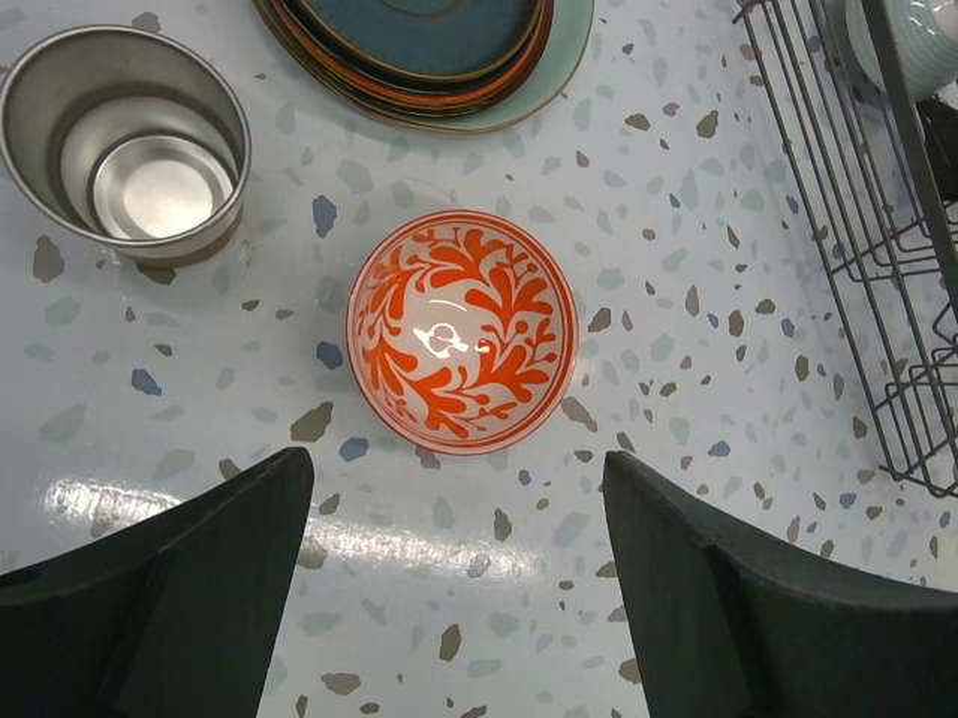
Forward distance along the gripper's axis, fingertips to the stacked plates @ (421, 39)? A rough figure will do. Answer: 22 cm
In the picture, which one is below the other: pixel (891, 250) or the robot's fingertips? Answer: The robot's fingertips
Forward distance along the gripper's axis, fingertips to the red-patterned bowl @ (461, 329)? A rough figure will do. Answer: 15 cm
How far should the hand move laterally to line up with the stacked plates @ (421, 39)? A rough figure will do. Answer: Left: 2 cm
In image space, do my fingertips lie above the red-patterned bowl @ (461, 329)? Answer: No
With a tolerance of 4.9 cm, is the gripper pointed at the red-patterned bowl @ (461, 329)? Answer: No
